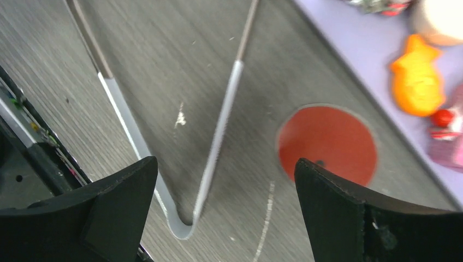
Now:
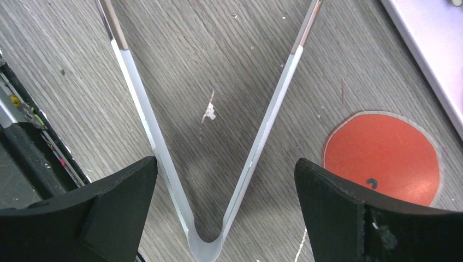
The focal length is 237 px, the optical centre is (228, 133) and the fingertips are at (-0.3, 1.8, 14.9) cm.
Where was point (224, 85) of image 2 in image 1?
[189, 97]
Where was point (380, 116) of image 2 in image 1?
[320, 108]
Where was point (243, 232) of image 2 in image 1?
[217, 214]
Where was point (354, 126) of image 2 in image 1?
[299, 118]
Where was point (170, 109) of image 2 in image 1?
[149, 120]
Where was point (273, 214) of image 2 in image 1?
[239, 198]
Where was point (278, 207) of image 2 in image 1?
[243, 191]
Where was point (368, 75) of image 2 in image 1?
[305, 75]
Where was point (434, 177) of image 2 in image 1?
[373, 154]
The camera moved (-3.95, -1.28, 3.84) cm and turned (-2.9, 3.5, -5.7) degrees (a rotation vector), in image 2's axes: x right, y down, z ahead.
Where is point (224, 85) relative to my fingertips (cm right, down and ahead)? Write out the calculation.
In image 1: (189, 97)
Lens distortion: small
Corrected for the turn = (189, 97) rotated by (2.9, -3.5, 5.7) degrees = (178, 80)
Disparity in x = 178 - 224 = -46 px
Pixels from centre = 178 - 228 = -50 px
Depth = (focal length · move right - pixels from centre · move ahead) / disparity = (237 · (-3.95) - (-50) · 3.84) / (-46) = (-936.15 - (-192)) / (-46) = -744.15 / (-46) = 16.2 cm
Right of the camera = (x - centre x) · depth / focal length = (224 - 228) · 16.2 / 237 = -0.3 cm
Down from the camera = (y - centre y) · depth / focal length = (85 - 133) · 16.2 / 237 = -3.3 cm
Offset = (right, down, depth) - fingertips = (-0.3, -3.3, 16.2) - (-0.3, 1.8, 14.9) = (0.0, -5.1, 1.3) cm
If I closed now, would that point be between the fingertips? no
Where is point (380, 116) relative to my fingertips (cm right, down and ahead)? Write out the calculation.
In image 1: (320, 108)
Lens distortion: small
Corrected for the turn = (320, 108) rotated by (2.9, -3.5, 5.7) degrees = (307, 105)
Disparity in x = 307 - 380 = -73 px
Pixels from centre = 307 - 228 = 79 px
Depth = (focal length · move right - pixels from centre · move ahead) / disparity = (237 · (-3.95) - 79 · 3.84) / (-73) = (-936.15 - 303.36) / (-73) = -1239.51 / (-73) = 17.0 cm
Right of the camera = (x - centre x) · depth / focal length = (380 - 228) · 17.0 / 237 = 10.9 cm
Down from the camera = (y - centre y) · depth / focal length = (116 - 133) · 17.0 / 237 = -1.2 cm
Offset = (right, down, depth) - fingertips = (10.9, -1.2, 17.0) - (-0.3, 1.8, 14.9) = (11.2, -3.0, 2.1) cm
If I closed now, would that point be between the fingertips? no
